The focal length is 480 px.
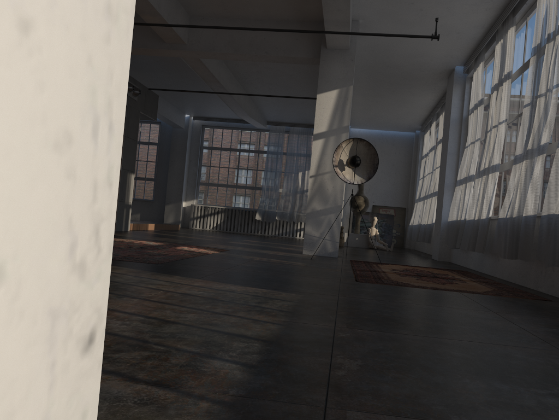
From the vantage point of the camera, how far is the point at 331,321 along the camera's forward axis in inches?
101

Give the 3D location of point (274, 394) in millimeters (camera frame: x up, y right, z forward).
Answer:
(-504, -73, 1409)

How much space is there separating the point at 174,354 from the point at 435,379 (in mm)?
925

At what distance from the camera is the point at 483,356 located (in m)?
2.09

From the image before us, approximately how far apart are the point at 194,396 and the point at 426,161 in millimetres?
13702

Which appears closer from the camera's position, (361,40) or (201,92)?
(361,40)

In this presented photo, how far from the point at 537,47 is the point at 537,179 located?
72.5 inches

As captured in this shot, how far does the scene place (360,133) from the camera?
55.5 feet

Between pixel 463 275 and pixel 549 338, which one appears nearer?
pixel 549 338

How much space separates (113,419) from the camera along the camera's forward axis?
114cm

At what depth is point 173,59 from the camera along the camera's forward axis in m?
11.0

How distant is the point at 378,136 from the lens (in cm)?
1686

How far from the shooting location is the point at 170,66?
1155 centimetres

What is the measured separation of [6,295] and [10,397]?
6 cm

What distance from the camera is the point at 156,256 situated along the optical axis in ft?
17.5

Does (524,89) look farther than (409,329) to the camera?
Yes

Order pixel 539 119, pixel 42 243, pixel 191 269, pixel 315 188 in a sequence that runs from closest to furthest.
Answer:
pixel 42 243
pixel 191 269
pixel 539 119
pixel 315 188

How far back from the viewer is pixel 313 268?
557cm

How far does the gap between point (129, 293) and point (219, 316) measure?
2.44 ft

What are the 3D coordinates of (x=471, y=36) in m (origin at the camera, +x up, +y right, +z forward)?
(3.16, 2.94, 8.30)

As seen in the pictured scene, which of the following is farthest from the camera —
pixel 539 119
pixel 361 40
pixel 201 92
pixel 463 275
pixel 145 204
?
pixel 145 204

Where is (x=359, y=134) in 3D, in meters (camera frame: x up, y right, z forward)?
(3.02, 2.08, 16.92)

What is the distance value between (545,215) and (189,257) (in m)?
3.80
